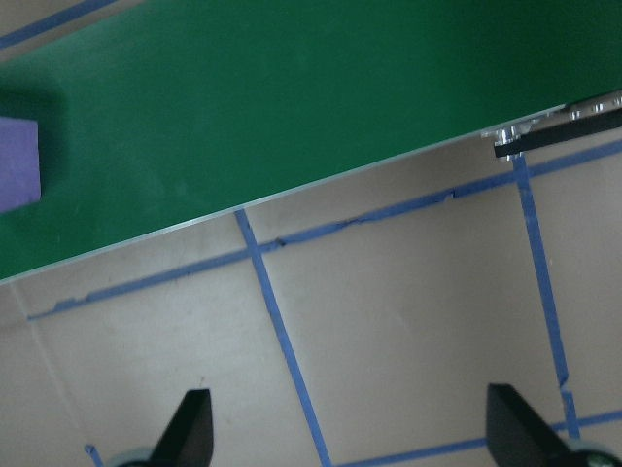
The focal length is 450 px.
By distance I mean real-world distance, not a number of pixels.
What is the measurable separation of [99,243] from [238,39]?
0.19 m

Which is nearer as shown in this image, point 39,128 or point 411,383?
point 39,128

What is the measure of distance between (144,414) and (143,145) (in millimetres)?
294

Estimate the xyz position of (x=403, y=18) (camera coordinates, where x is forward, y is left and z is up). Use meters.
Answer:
(0.295, -0.058, 0.140)

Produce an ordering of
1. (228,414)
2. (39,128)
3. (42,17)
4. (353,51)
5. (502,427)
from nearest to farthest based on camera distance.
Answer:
(502,427), (353,51), (39,128), (42,17), (228,414)

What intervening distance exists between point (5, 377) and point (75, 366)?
8.7cm

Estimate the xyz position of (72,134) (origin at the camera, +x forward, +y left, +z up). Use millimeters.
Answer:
(339, 183, 74)

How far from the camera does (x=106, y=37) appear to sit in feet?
1.05

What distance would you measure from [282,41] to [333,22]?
37 mm

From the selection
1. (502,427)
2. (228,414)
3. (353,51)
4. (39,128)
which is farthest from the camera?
(228,414)

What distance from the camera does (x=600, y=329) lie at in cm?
39.2

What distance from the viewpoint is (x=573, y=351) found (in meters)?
0.40

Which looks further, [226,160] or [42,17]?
[42,17]

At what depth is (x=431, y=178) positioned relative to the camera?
0.38 metres

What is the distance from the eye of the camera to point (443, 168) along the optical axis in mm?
377

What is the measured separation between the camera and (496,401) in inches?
5.42

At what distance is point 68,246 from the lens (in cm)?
36.7

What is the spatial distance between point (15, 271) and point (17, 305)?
0.10 metres

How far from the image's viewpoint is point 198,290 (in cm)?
43.0

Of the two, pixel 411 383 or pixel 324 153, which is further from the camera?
pixel 411 383

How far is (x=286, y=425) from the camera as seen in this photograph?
0.45 m

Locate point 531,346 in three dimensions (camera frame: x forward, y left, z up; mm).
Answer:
(404, -194, -103)

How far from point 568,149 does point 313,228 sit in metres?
0.22
